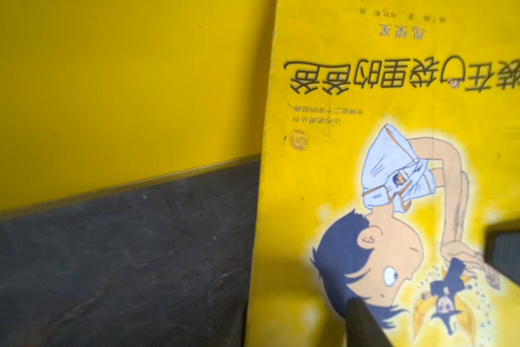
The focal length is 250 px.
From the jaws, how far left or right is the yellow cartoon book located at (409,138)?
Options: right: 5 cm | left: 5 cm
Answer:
right: 5 cm
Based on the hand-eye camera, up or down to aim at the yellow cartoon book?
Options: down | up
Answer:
up
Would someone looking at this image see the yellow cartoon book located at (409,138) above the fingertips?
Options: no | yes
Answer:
yes
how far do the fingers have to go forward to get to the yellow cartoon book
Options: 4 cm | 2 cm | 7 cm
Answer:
4 cm
